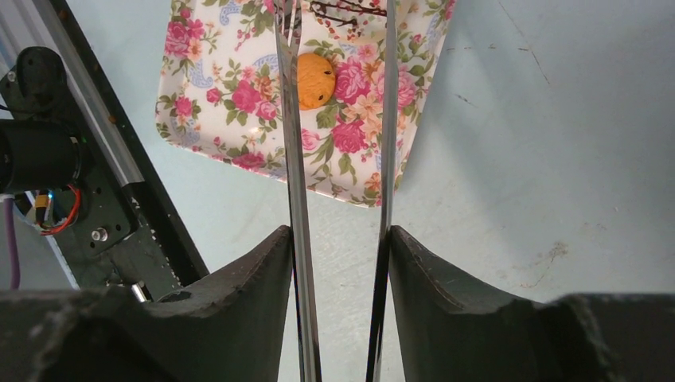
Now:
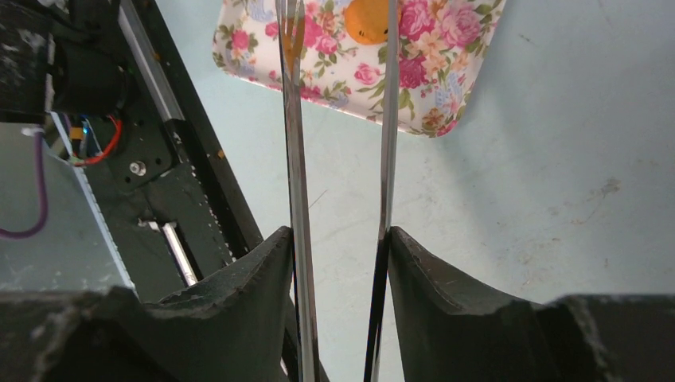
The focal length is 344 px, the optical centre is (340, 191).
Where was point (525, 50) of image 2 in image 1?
[464, 111]
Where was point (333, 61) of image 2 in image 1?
[274, 127]
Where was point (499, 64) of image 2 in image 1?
[438, 125]
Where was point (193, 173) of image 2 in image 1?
[153, 236]
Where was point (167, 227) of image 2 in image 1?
[134, 287]
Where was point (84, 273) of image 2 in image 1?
hidden
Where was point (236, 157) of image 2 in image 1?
[191, 221]
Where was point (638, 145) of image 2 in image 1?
[584, 207]
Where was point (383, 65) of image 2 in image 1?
[322, 130]
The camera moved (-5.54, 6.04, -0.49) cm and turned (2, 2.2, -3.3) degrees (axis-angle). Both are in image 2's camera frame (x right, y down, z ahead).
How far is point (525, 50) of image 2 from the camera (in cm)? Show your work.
Same point in image 1: (464, 111)
Lens distortion: small
With the camera's turn undone = (464, 111) rotated by (-2, -2.2, 3.3) degrees = (452, 131)
Shift in y = 131 - 50 = 81 px
Pixels from centre = 131 - 191 = -60 px
Depth = (focal length * move down - pixels from centre * move ahead) / shift = (344 * 6.04 - (-60) * (-0.49)) / 81 = (2077.76 - 29.4) / 81 = 2048.36 / 81 = 25.3 cm
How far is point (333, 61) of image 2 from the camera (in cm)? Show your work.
Same point in image 1: (274, 127)
Lens distortion: small
With the camera's turn undone = (274, 127) rotated by (-2, -2.2, 3.3) degrees = (264, 135)
Shift in y = 135 - 61 = 74 px
Pixels from centre = 135 - 191 = -56 px
Depth = (focal length * move down - pixels from centre * move ahead) / shift = (344 * 6.04 - (-56) * (-0.49)) / 74 = (2077.76 - 27.44) / 74 = 2050.32 / 74 = 27.7 cm
